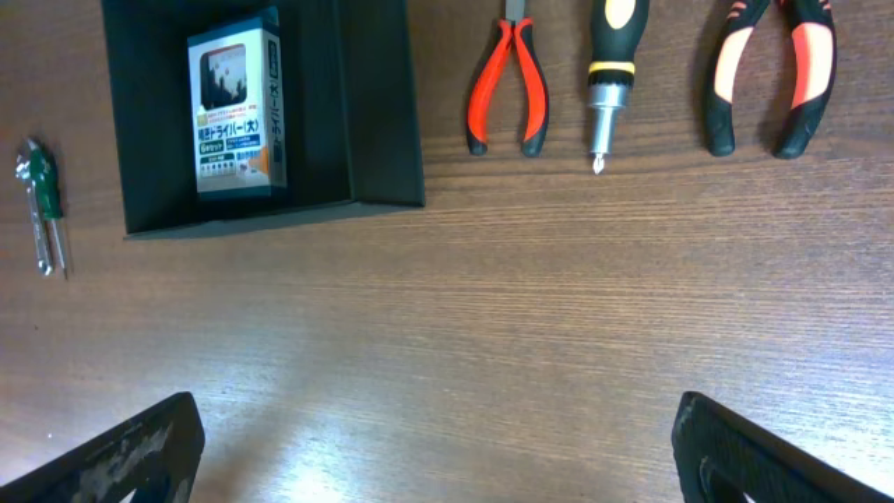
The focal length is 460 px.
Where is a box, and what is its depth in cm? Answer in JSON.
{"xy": [345, 67], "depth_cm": 24.6}
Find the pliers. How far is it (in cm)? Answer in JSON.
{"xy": [721, 139], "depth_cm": 23.5}
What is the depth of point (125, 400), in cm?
45.0
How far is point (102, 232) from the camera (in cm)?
45.4
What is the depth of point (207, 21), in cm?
36.6
